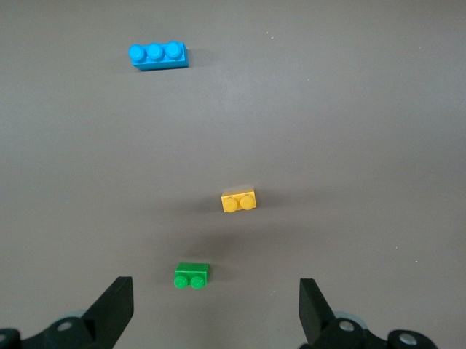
Need to move the gripper away from the green brick located at <193, 274> — which way sideways should it go?
right

Judging by the image, which way, down or up, should the yellow block located at <235, 201> go to reach the green brick located at <193, 274>?
down

Would the fingertips stop short of the yellow block located at <235, 201> with the gripper advancing 240 mm? Yes or no?
yes

Based on the image, should the gripper go right or left to line up with the yellow block located at <235, 201>?
right

After the gripper moves 900 mm in its pointing direction, are the fingertips beyond the point level with the green brick located at <193, 274>? Yes or no?
yes

